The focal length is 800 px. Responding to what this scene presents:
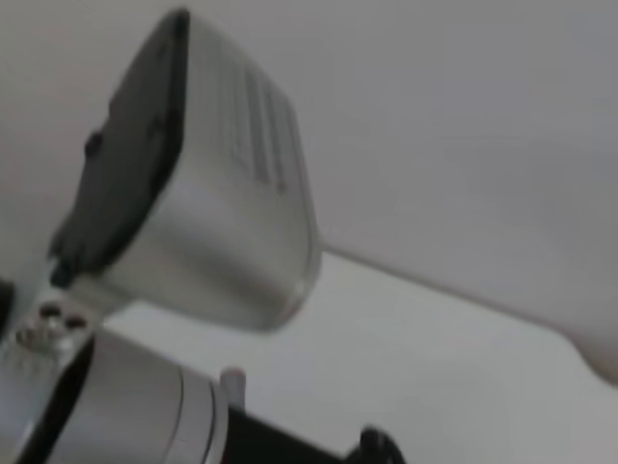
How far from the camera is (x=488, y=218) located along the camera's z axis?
0.466 metres

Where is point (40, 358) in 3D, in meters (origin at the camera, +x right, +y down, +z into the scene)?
(-0.064, 0.030, 0.189)

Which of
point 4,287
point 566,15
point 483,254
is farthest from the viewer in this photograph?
point 483,254

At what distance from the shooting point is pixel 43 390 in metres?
0.190

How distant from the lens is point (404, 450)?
49.0cm

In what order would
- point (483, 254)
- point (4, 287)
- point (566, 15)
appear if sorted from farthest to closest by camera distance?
point (483, 254) > point (566, 15) > point (4, 287)

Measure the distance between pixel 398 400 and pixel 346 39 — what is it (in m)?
0.232

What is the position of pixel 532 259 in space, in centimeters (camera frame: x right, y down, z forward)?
(12.7, 1.6, 46.6)

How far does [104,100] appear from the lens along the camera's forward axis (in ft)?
2.333

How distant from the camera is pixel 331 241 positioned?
2.053 ft

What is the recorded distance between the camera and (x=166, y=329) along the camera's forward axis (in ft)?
2.272

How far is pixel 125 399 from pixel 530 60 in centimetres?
24.3

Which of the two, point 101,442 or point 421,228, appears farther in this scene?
point 421,228

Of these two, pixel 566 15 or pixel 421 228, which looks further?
pixel 421 228

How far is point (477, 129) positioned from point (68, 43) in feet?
1.316

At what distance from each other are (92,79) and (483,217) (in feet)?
1.269

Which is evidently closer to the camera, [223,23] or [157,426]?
[157,426]

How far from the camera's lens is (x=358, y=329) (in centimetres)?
59.2

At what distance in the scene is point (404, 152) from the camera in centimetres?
47.5

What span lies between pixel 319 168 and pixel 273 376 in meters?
0.158

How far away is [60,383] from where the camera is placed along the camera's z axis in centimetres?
19.5

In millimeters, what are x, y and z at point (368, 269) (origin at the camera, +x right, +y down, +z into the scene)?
(47, 29, 633)

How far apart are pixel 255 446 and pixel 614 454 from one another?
10.75 inches
